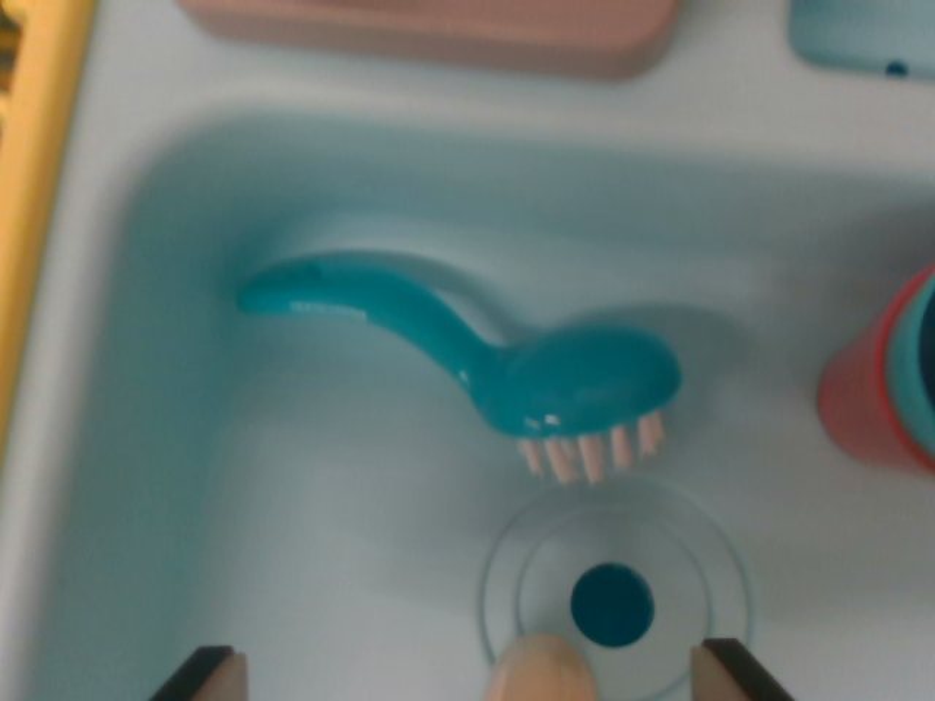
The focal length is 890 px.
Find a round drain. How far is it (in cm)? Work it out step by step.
Position in the image: (621, 568)
Edges: (483, 597), (744, 582)
Size in pixels = √((744 - 483)² + (597 - 582)²) = 261 px
Real size ≈ 5.7 cm
Depth = focal length × real size / size in pixels = 890 × 5.7 / 261 = 19.4 cm
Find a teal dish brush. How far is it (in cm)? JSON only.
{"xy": [573, 390], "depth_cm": 17.3}
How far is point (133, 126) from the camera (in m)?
0.155
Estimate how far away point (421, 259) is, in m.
0.210
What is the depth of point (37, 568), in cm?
15.2
